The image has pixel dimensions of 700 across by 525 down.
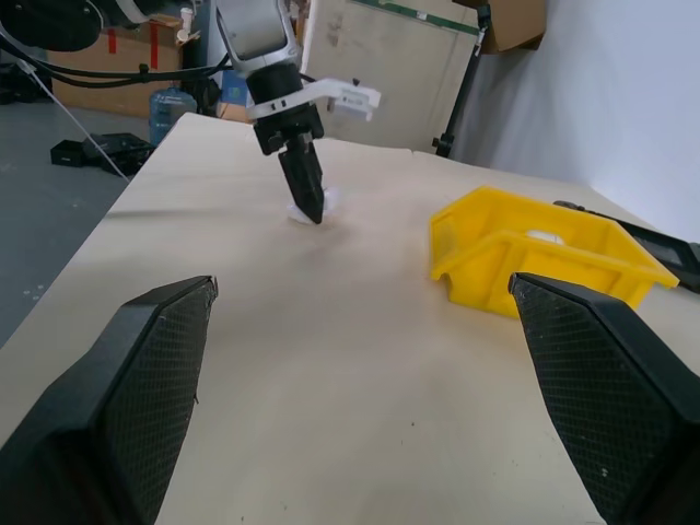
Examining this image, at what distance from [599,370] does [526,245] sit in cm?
28.5

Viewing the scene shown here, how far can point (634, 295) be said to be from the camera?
1.138 ft

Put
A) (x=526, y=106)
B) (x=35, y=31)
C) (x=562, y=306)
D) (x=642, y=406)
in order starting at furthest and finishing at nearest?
(x=526, y=106) → (x=35, y=31) → (x=562, y=306) → (x=642, y=406)

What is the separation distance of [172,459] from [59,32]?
0.356m

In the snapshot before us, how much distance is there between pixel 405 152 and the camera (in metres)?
0.812

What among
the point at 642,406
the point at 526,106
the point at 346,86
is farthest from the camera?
the point at 526,106

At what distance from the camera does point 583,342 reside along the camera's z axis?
74 mm

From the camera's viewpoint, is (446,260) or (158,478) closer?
(158,478)

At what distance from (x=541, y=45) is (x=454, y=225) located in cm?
94.0

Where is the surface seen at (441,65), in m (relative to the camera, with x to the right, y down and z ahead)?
(0.246, -0.495, 1.074)

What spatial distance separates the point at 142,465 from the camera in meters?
0.063

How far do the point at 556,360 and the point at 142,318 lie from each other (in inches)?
3.00

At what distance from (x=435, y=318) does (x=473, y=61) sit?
949 mm

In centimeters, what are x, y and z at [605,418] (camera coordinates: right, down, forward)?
(4.2, 2.5, 6.8)

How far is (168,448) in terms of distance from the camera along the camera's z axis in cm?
7.2

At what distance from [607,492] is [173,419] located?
0.073 metres

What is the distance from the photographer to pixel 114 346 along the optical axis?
6.5 centimetres

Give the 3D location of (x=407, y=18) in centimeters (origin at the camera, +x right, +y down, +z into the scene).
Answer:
(15.1, -57.5, 100.4)

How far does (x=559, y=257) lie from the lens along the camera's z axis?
33.9 centimetres

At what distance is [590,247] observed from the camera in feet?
1.466

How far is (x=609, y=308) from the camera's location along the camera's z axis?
0.239 feet

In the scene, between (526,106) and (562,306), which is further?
(526,106)

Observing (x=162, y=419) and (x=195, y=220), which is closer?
(x=162, y=419)
